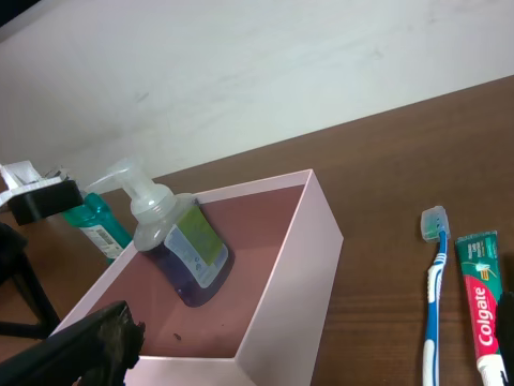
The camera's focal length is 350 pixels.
Which is closer to the manipulator's fingertips, the blue toothbrush located at (435, 220) or the teal bottle located at (90, 216)? -> The closer one is the blue toothbrush.
